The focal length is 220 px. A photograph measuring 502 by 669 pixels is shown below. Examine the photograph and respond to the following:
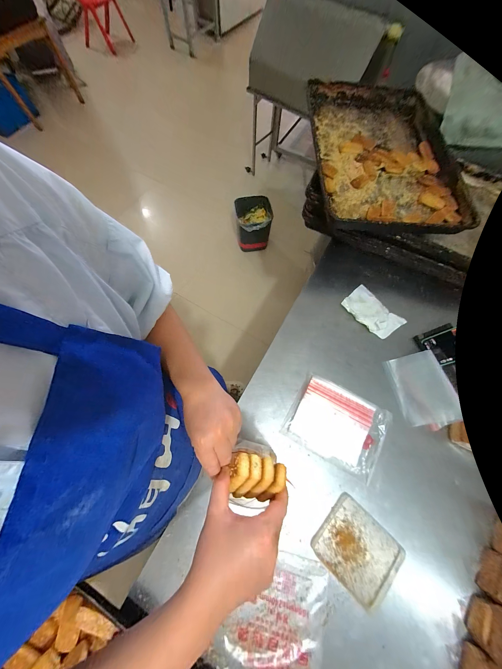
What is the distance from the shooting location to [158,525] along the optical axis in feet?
1.11

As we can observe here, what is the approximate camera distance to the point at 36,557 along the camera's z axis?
123 millimetres

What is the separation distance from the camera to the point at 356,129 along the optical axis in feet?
2.44

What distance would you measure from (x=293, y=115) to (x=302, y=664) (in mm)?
2456

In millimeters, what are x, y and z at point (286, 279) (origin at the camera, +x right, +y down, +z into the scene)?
(273, -417, 1699)

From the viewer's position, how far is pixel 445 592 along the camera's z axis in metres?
0.45

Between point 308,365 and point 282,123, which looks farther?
point 282,123

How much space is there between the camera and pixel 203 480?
1.619ft

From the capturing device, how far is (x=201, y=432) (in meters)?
0.28

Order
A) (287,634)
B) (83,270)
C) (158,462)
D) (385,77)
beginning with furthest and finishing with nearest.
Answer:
(385,77), (287,634), (158,462), (83,270)

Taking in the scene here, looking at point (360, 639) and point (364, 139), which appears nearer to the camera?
point (360, 639)

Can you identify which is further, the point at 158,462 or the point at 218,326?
the point at 218,326

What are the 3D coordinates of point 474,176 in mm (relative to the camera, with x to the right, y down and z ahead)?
(741, -526, 743)

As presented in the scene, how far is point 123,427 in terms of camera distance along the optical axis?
0.594ft

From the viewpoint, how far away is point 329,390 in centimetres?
54.1

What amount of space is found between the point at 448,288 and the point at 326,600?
80.2cm

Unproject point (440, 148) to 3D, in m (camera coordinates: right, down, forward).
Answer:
(0.645, -0.631, 0.760)

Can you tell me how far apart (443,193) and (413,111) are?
1.325 ft

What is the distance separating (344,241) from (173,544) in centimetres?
87.0

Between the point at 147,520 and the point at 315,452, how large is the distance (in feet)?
1.15

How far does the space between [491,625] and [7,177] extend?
0.90 meters

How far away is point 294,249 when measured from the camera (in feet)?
5.33

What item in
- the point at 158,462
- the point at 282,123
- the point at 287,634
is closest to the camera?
the point at 158,462
